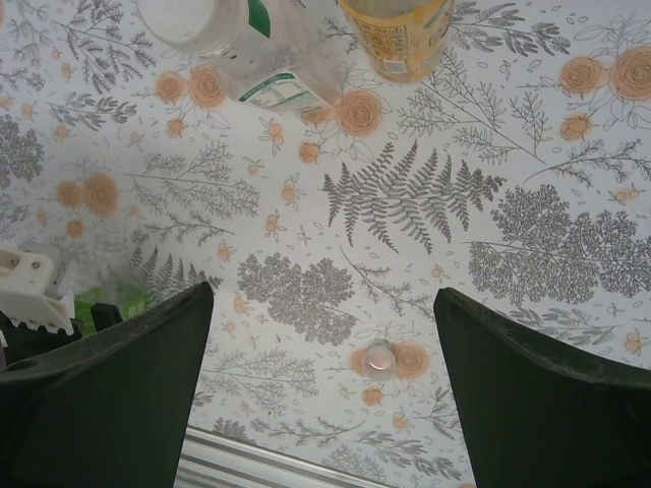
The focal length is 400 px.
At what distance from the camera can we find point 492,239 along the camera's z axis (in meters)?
0.35

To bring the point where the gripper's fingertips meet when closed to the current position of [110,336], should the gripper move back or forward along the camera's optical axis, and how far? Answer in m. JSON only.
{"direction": "back", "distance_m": 0.055}

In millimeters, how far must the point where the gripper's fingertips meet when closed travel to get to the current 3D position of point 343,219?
232

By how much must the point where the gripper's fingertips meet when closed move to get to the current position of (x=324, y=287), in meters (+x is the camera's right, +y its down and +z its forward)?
(-0.001, 0.025, 0.246)

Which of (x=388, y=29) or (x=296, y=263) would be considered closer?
(x=388, y=29)

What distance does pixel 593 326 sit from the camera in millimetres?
346

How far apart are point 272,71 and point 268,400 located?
1.120 ft

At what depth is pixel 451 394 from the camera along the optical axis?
0.39 metres

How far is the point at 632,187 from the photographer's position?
12.51 inches

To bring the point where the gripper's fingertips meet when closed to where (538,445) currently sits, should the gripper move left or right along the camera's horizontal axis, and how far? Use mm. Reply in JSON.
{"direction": "right", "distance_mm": 42}

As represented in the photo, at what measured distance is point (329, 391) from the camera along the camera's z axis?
418 millimetres

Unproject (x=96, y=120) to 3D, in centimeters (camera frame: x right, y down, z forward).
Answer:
(-24.1, -12.7, 41.4)

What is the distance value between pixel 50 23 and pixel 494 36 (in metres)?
0.43

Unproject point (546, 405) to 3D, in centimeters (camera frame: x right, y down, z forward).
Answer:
(4.1, 3.0, 7.4)

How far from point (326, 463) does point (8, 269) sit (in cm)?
35.6

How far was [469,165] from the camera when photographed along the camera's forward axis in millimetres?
342

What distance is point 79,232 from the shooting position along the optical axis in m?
0.45

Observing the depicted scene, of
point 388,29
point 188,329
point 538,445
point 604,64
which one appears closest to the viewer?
point 538,445

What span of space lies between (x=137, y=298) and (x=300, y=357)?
7.25 inches

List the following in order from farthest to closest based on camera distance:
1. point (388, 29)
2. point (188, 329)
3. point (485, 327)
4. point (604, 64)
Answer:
point (604, 64)
point (388, 29)
point (188, 329)
point (485, 327)

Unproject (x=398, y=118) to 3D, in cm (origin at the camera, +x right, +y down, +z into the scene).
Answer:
(6.1, -10.8, 34.7)

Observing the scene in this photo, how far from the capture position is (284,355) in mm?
421

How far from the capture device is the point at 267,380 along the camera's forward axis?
0.43m

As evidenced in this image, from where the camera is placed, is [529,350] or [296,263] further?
[296,263]

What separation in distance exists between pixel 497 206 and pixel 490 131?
0.209 ft

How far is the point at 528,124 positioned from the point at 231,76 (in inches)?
9.42

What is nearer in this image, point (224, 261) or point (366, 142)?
point (366, 142)
